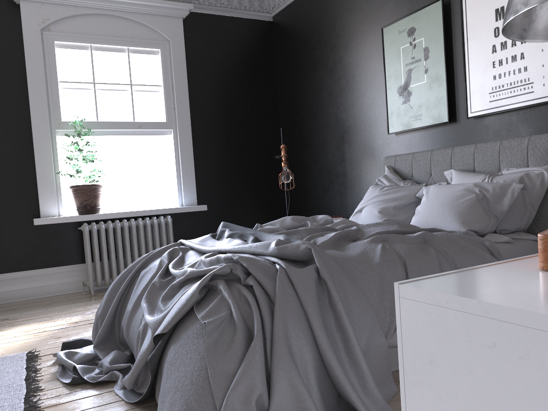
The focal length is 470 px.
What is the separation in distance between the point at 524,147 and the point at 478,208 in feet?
2.06

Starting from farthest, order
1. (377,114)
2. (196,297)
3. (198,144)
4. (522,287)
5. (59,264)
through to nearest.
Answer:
(198,144), (59,264), (377,114), (196,297), (522,287)

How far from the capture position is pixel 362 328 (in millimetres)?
2243

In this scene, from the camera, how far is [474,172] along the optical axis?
383cm

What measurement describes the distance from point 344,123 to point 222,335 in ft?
13.2

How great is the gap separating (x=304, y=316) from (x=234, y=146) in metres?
4.73

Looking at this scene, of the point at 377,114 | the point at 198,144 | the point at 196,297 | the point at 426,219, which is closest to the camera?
the point at 196,297

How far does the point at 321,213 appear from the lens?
615cm

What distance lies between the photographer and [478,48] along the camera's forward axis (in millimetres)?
3839

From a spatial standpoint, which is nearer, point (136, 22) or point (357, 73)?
point (357, 73)

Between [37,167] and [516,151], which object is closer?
[516,151]

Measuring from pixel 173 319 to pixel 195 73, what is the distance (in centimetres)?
477

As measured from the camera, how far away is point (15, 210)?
5.33m

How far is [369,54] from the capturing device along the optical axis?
507 centimetres

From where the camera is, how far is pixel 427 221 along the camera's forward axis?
3.45 metres

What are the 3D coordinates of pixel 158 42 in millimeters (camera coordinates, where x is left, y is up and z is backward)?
(1447, 2163, -5952)

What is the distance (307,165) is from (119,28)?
9.45ft

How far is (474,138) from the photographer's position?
4.00 metres

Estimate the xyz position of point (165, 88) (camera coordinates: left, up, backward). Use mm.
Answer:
(1370, 1605, -5999)

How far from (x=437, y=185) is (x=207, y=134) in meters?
3.58

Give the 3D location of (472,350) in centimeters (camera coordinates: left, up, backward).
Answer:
(-25, -17, -59)

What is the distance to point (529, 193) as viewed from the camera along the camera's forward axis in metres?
3.35
